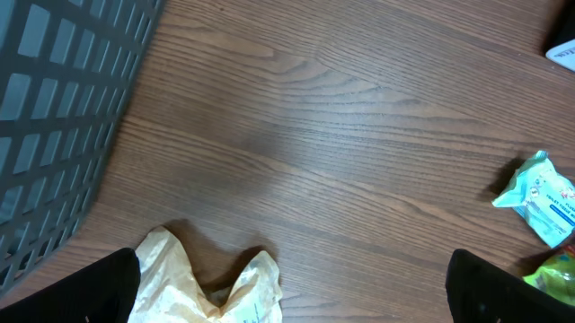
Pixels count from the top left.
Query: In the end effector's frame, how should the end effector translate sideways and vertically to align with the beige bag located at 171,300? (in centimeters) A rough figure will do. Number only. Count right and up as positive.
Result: [-13, -20]
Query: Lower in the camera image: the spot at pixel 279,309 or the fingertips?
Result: the spot at pixel 279,309
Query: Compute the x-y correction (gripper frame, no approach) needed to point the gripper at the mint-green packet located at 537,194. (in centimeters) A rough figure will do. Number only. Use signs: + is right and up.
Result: [30, -12]
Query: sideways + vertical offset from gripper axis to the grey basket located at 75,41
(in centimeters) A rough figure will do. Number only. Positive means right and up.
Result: [-14, 6]
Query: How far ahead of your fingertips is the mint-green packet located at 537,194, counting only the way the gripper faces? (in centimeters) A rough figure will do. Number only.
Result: 23
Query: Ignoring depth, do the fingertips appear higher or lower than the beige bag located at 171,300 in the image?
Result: higher
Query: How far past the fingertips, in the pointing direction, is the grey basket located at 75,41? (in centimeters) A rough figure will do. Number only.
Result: 13
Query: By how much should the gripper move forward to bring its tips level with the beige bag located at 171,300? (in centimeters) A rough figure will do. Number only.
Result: 14
